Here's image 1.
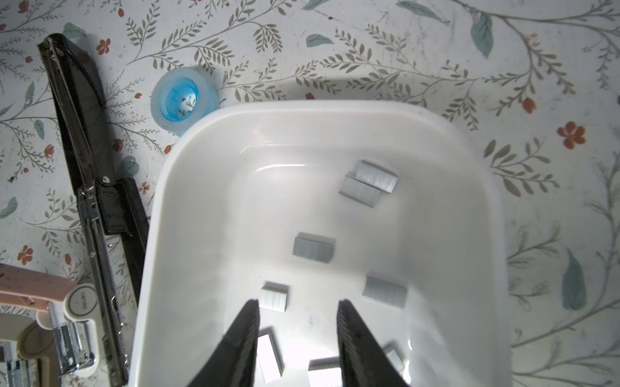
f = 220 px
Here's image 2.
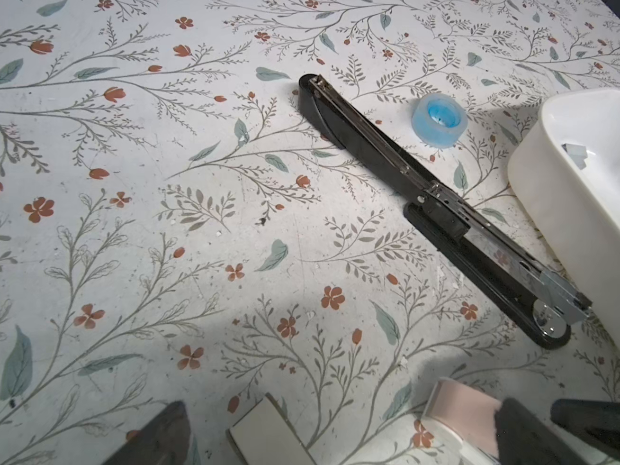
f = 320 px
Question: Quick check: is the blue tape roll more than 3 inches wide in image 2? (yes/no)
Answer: no

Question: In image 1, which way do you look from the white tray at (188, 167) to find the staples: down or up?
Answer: down

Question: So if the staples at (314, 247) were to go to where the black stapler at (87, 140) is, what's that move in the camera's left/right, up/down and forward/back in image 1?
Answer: 7.2 inches left; 3.0 inches up; 0.7 inches forward

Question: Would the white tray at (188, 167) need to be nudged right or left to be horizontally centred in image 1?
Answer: right

